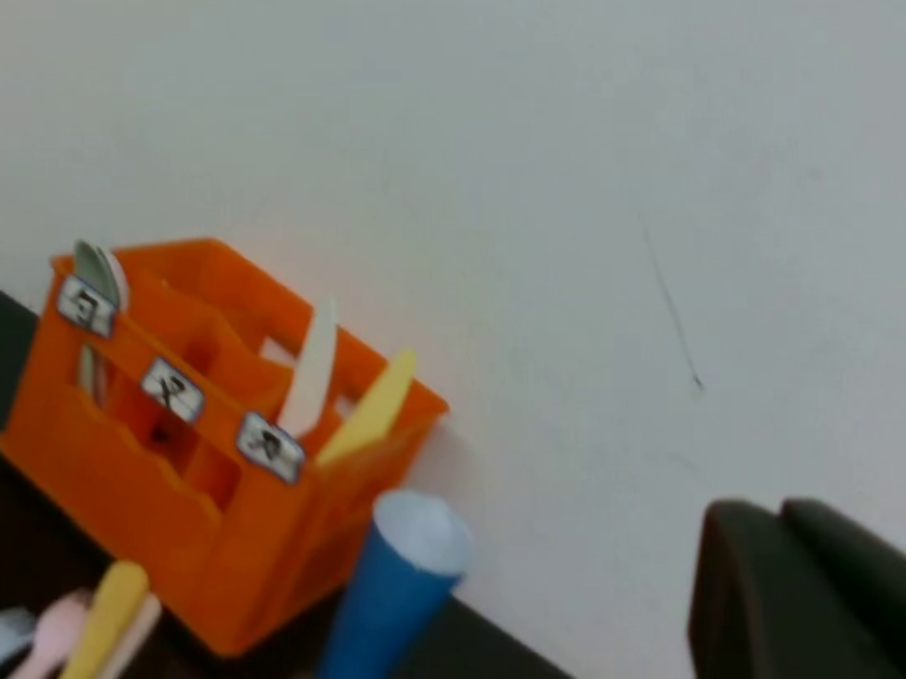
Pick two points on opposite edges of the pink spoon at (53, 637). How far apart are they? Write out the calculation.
Actual size ~ 2.0 cm
Opposite edges: (37, 629), (73, 647)
Size in the image = sqrt((73 - 37)**2 + (647 - 629)**2) = 40 px
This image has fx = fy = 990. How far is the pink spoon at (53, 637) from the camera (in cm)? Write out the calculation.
Distance = focal length * actual size / size in the image = 990 * 2.0 / 40 = 49.5 cm
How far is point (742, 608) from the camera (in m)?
0.096
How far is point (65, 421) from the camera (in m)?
0.584
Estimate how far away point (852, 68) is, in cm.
49.5
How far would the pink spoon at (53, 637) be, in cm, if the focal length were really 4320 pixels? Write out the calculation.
Distance = focal length * actual size / size in the image = 4320 * 2.0 / 40 = 216.0 cm
